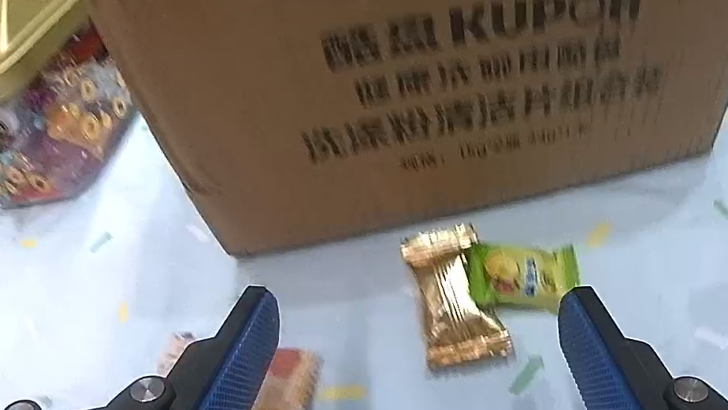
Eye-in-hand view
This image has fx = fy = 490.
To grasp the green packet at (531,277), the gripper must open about 2.1 centimeters.
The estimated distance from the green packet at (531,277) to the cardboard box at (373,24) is 9.8 centimeters.
